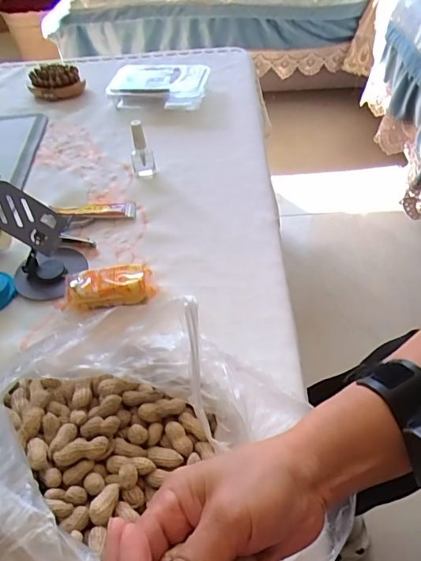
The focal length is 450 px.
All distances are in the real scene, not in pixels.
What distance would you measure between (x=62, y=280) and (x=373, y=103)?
1089mm

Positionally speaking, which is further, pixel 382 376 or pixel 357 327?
pixel 357 327

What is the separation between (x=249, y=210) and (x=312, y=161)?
0.951 meters

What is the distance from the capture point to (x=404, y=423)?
0.270 metres

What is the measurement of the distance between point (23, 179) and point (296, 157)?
0.981 m

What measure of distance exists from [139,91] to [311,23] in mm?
854

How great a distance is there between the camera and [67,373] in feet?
1.224

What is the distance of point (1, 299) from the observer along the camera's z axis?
0.496 metres

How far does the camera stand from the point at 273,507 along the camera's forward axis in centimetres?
22.3

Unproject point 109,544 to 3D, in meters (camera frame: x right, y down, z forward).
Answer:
(-0.049, 0.130, 0.218)

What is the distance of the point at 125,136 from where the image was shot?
71.8 centimetres

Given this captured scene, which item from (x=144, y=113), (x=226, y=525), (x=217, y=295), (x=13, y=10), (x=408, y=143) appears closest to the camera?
(x=226, y=525)

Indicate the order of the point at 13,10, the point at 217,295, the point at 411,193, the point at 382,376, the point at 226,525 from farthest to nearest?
the point at 13,10 > the point at 411,193 > the point at 217,295 > the point at 382,376 > the point at 226,525

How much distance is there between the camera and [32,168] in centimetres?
68.1

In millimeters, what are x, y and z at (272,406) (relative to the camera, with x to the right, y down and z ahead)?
(49, 99, 351)

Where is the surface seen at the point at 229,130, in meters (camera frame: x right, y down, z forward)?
(0.029, -0.236, 0.700)

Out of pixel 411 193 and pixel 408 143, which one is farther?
pixel 408 143

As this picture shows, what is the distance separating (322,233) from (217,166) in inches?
22.41

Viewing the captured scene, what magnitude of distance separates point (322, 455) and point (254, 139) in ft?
1.740

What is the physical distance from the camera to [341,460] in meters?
0.253

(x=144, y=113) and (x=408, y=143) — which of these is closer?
(x=144, y=113)

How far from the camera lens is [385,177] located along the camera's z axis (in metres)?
1.238

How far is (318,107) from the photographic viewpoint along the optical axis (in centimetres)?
148.2
